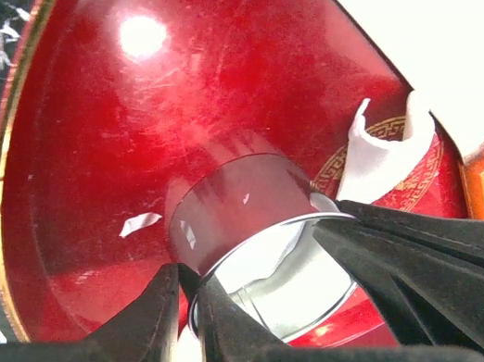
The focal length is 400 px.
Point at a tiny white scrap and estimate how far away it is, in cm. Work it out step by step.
Location: (146, 218)
Edge pixels: (120, 230), (158, 214)
Apparent size = sqrt((158 - 120)^2 + (230 - 214)^2) = 41 px
Actual size: about 1.5 cm
Distance from the camera = focal length * actual size / apparent size = 400 * 1.5 / 41 = 14.6 cm
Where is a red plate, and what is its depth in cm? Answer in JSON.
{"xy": [146, 75], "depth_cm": 11.0}
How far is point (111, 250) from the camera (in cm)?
14.8
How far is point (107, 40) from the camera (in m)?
0.100
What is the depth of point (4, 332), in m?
0.162
